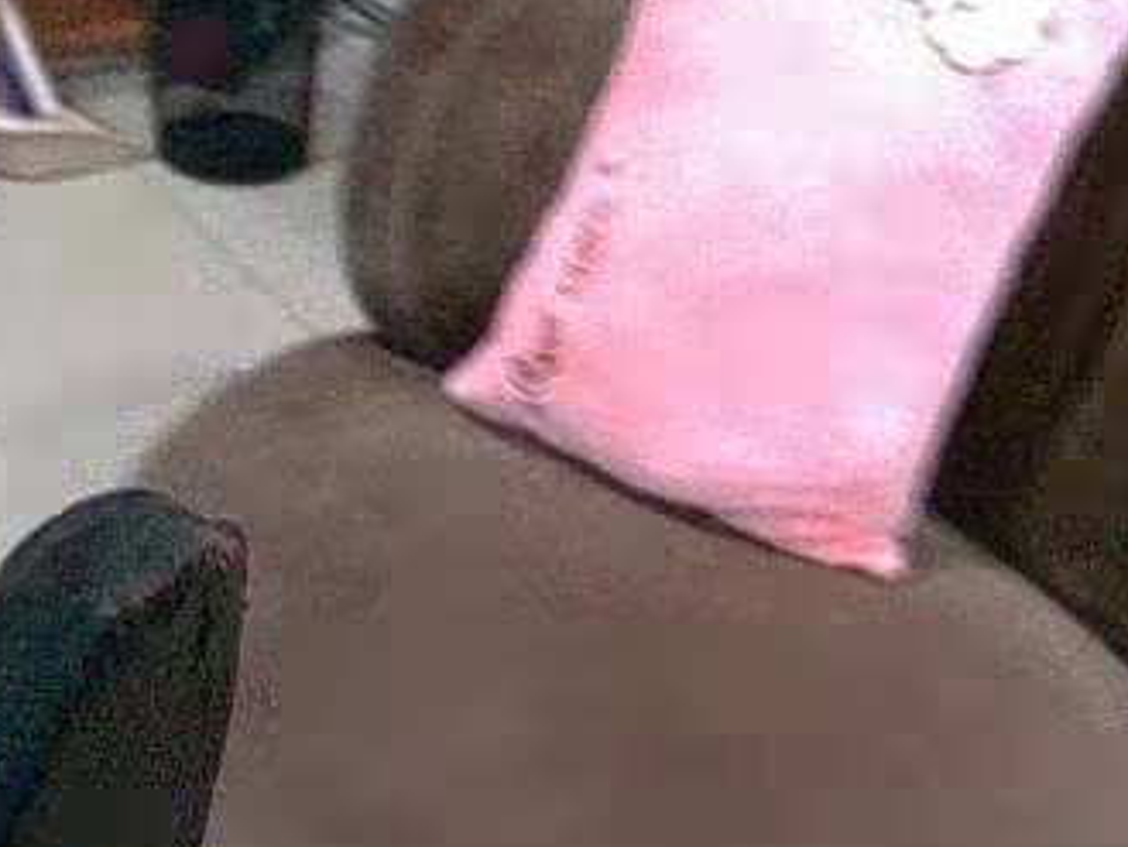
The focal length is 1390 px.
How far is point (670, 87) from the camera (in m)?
0.717
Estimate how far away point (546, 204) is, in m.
0.804
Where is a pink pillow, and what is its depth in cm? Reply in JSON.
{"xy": [889, 15], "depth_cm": 67.1}
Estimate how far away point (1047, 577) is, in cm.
80.0
